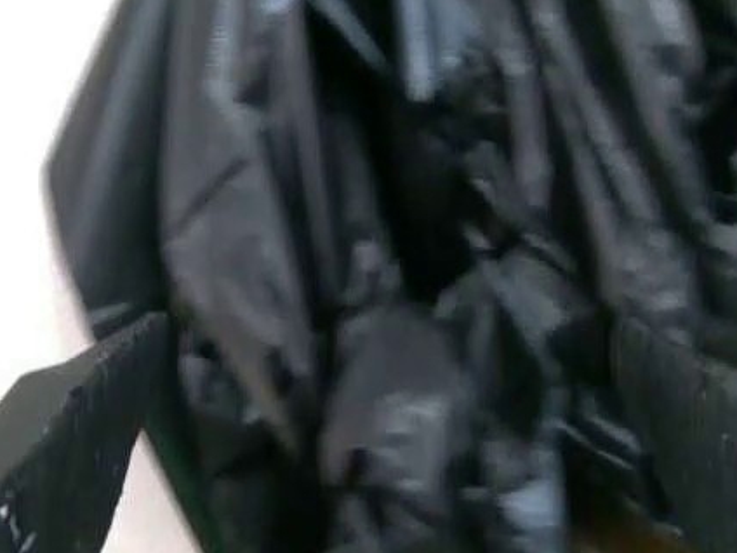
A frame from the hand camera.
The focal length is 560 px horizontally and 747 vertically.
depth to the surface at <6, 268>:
23 cm
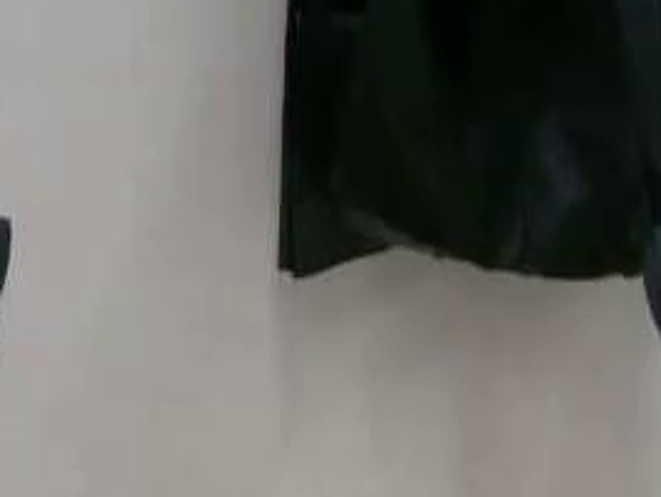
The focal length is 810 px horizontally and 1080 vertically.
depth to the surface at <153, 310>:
56 cm
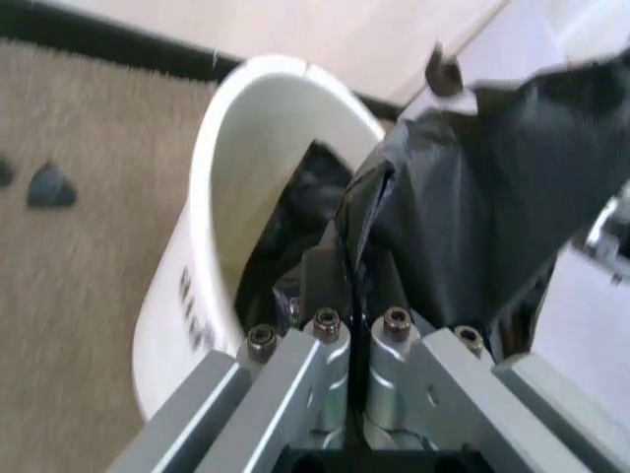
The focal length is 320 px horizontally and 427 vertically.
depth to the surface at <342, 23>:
61 cm
